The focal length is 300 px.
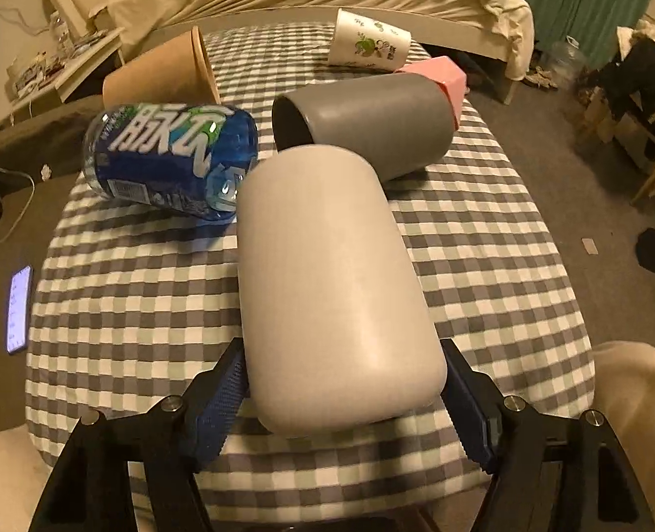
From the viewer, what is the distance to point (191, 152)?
0.127 m

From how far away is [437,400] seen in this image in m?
0.133

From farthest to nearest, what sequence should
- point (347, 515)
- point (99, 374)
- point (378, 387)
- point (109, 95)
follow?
1. point (109, 95)
2. point (99, 374)
3. point (347, 515)
4. point (378, 387)

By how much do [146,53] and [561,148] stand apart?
1.665m

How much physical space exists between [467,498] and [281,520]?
9.2 cm

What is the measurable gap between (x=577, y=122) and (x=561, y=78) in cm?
58.6

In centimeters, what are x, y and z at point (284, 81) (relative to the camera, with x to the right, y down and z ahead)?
(-4.5, -18.7, 26.7)

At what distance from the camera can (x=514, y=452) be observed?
0.168 ft

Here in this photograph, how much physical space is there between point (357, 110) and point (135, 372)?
0.182m

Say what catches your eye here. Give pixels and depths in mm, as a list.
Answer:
- blue bottle (171, 158): 129 mm
- brown paper cup (159, 70): 164 mm
- grey cup (372, 124): 144 mm
- white cup (328, 286): 89 mm

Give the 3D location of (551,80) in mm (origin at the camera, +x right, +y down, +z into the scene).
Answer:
(1576, -1332, 1413)

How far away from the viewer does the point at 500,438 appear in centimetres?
6.0

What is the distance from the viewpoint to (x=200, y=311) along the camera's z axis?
15.3cm

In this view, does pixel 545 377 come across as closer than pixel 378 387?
No

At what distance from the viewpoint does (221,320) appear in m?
0.151

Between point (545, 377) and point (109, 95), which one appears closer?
point (545, 377)

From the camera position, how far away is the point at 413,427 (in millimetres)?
127

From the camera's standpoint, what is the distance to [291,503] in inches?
4.24
